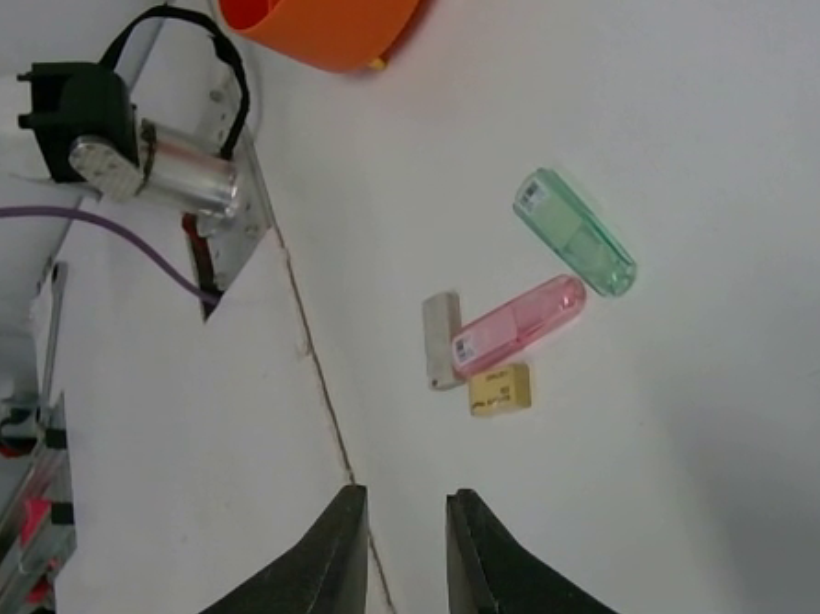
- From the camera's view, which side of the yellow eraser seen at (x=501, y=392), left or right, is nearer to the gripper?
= left
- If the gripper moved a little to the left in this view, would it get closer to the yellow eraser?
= no
